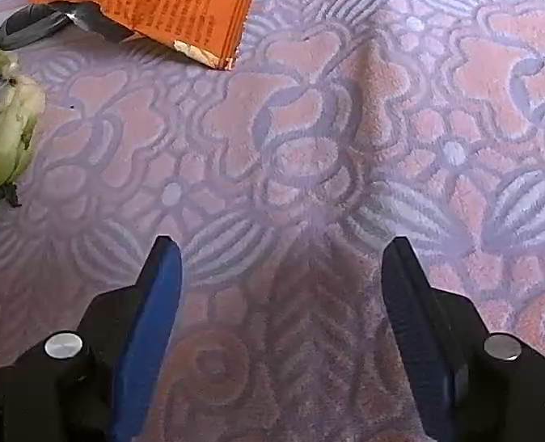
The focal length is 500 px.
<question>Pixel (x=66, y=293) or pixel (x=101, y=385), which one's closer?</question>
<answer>pixel (x=101, y=385)</answer>
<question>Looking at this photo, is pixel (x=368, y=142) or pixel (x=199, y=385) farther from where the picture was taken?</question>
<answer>pixel (x=368, y=142)</answer>
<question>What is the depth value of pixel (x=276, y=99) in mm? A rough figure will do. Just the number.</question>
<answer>189</answer>
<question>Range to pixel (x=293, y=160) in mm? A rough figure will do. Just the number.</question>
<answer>170</answer>
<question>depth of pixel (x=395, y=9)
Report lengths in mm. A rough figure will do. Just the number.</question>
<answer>193</answer>
